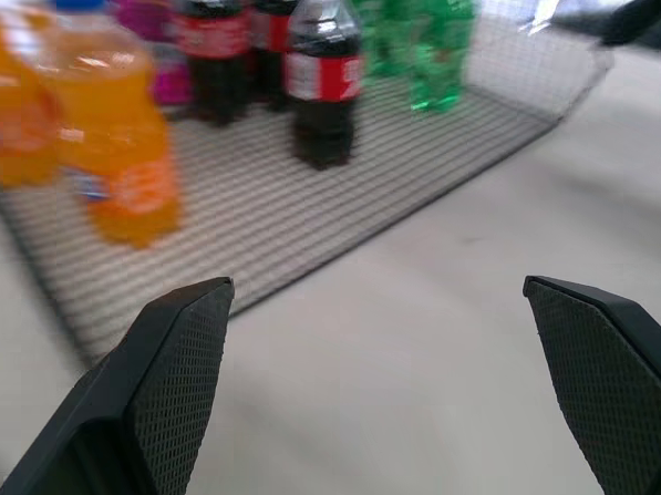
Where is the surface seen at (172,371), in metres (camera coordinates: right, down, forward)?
(-0.025, 0.020, 0.069)

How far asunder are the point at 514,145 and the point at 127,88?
344 mm

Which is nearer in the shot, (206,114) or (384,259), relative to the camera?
(384,259)

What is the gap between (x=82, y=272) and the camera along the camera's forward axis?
27.7 centimetres

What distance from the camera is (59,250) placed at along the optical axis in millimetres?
290

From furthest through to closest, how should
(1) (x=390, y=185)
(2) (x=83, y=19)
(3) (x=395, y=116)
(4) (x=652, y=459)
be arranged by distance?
(3) (x=395, y=116) > (1) (x=390, y=185) > (2) (x=83, y=19) > (4) (x=652, y=459)

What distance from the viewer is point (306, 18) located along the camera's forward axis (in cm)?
31.0

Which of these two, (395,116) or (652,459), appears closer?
(652,459)

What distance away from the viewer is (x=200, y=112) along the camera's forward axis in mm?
422

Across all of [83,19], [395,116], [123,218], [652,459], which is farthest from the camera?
[395,116]

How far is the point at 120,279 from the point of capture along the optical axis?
0.274 metres

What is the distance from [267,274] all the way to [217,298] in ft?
0.616

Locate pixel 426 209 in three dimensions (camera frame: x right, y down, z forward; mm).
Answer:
(74, -29, 336)

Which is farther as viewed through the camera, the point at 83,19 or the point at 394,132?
the point at 394,132

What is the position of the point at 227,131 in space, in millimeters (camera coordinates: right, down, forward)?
(-97, -110, 414)

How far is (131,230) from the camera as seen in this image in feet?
0.914

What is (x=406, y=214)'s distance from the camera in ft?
1.087

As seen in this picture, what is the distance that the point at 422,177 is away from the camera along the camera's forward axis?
0.371m

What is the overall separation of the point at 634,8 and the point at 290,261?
287 millimetres

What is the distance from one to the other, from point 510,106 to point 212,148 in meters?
0.333

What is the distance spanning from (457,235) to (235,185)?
0.177 metres

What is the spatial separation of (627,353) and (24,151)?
374mm

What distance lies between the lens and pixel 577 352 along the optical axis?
8.1 centimetres
